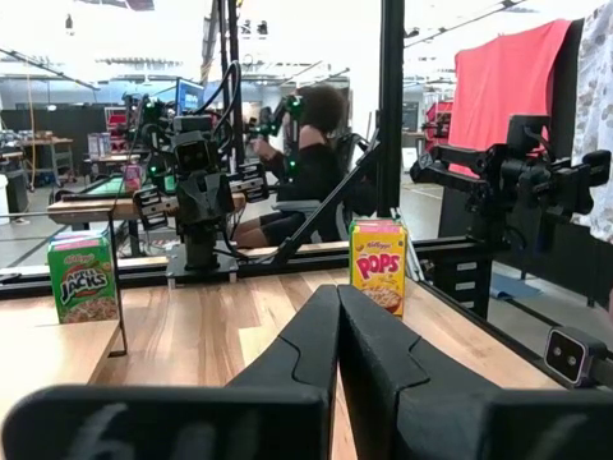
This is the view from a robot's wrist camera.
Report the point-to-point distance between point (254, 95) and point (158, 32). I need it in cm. 119
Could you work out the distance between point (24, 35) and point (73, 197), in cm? 354
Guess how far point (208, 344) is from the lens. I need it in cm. 53
